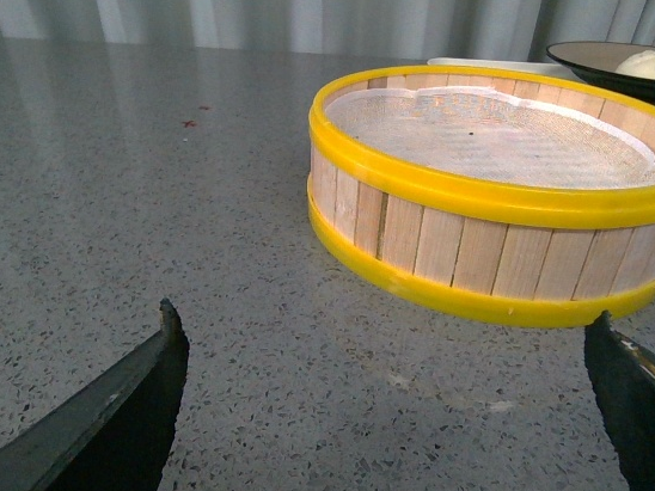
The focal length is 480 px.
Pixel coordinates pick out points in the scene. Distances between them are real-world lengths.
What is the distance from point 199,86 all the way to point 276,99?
0.333 ft

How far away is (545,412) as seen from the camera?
17.5 centimetres

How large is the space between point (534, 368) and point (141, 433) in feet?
0.537

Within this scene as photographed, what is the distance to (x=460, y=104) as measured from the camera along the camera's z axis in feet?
1.199

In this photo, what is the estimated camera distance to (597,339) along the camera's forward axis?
9.5 cm

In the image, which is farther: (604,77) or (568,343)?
(604,77)

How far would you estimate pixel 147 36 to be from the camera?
2.404 ft

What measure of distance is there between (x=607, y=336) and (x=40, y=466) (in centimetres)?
9.7

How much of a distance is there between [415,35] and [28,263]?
62.5cm

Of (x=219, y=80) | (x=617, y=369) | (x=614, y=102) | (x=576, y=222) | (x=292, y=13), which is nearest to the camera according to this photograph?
(x=617, y=369)

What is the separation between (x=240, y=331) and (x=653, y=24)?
2.492 feet

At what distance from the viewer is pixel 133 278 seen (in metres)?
0.236

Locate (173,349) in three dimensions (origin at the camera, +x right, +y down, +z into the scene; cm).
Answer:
(-2.9, 2.0, 9.1)

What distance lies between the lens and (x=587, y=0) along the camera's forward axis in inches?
25.82

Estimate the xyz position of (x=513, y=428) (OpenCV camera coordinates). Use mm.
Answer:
(66, 65, 169)

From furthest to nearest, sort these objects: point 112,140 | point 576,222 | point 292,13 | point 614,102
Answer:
1. point 292,13
2. point 112,140
3. point 614,102
4. point 576,222

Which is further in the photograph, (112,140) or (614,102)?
(112,140)

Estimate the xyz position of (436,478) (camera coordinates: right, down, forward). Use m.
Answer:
(0.035, 0.075, 0.152)

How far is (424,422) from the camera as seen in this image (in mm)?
170

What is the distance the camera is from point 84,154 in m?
0.365

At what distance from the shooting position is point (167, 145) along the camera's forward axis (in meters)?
0.387

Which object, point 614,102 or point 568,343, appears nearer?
point 568,343

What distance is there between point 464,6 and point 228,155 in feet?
1.681
